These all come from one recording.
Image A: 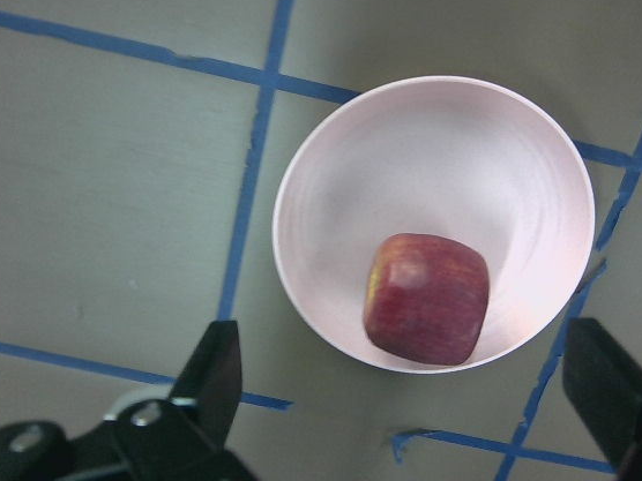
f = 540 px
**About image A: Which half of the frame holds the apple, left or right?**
right

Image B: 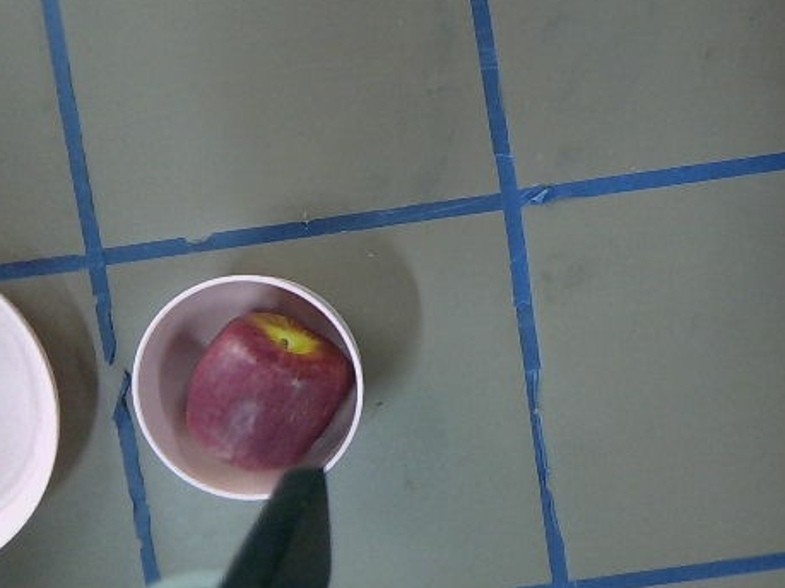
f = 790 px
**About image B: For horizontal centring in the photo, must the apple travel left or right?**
right

